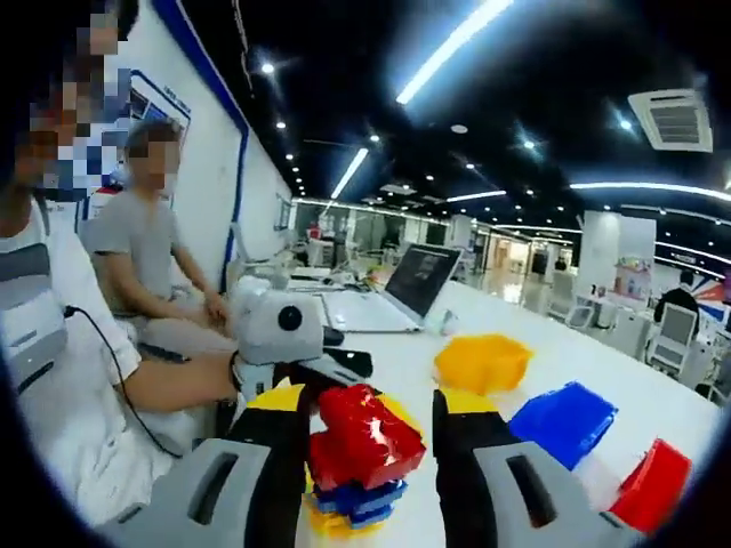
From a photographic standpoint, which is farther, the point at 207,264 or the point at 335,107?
the point at 335,107

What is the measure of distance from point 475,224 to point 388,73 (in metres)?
3.847

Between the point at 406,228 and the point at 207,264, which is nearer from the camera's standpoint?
the point at 207,264

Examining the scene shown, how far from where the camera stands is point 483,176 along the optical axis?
3997 mm

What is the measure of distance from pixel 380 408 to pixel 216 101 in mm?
2833

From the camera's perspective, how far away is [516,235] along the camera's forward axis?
4.566 meters

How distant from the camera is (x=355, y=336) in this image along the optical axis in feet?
1.912

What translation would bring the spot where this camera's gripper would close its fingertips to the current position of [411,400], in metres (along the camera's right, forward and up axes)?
(0.056, 0.225, -0.147)

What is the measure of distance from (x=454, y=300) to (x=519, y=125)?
2.645m

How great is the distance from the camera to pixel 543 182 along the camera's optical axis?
329.4 centimetres

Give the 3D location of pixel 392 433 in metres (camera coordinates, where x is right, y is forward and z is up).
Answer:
(0.011, 0.105, -0.081)

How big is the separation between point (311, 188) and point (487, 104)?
4.361 metres

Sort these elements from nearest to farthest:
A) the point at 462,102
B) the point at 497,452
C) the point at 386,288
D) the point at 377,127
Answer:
the point at 497,452
the point at 386,288
the point at 462,102
the point at 377,127

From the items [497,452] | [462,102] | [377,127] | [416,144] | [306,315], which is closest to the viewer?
[497,452]

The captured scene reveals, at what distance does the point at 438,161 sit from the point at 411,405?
4.438 metres

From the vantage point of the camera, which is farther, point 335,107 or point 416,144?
point 416,144

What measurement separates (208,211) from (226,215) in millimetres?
569

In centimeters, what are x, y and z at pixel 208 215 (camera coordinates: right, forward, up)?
(-178.9, 216.7, 67.7)

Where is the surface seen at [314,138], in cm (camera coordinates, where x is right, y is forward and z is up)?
(-98.0, 367.2, 242.8)

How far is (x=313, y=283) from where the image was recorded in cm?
106.2

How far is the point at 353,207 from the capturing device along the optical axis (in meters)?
5.443

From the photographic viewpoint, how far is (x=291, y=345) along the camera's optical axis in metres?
0.202

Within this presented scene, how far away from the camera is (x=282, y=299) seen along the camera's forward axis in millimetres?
200

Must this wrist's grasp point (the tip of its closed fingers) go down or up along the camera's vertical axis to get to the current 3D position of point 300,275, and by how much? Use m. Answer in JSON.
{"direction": "up", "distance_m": 0.059}

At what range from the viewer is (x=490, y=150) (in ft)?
9.801

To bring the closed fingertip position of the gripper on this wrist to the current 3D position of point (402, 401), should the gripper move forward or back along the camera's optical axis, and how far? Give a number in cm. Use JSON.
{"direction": "forward", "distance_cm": 22.0}

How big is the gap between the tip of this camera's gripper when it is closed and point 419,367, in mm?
373
